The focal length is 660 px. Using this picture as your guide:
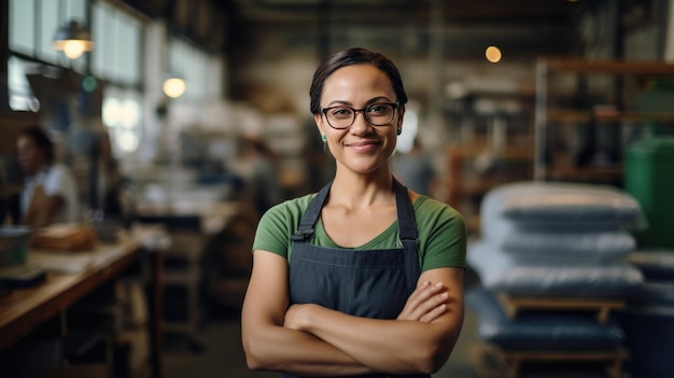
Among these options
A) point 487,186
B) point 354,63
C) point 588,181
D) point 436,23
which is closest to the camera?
point 354,63

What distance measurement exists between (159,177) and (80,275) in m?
4.31

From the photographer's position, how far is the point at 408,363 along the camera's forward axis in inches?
52.7

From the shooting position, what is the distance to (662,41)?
6.34 m

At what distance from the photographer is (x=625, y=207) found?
133 inches

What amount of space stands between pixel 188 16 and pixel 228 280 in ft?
18.1

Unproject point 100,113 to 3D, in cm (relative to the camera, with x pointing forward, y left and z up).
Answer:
(455, 163, 52)

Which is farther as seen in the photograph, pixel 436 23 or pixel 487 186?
pixel 436 23

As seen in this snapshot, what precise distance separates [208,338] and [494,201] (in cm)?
271

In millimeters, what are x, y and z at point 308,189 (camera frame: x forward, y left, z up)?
(12086, 522, 0)

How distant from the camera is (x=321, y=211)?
150cm

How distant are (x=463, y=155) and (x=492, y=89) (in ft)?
3.21

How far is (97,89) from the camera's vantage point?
4.43 m

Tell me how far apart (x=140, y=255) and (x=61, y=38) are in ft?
4.83

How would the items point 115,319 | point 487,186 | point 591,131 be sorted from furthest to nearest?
point 487,186, point 591,131, point 115,319

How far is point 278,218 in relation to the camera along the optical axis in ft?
4.94

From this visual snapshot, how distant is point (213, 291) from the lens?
6.10 meters

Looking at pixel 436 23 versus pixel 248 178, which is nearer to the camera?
pixel 248 178

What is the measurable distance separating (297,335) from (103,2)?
6643 millimetres

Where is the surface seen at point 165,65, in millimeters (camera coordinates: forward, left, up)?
(8961, 2329, 1679)

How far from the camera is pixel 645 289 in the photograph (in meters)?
3.53

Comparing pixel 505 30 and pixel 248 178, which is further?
pixel 505 30

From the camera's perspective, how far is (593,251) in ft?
11.2
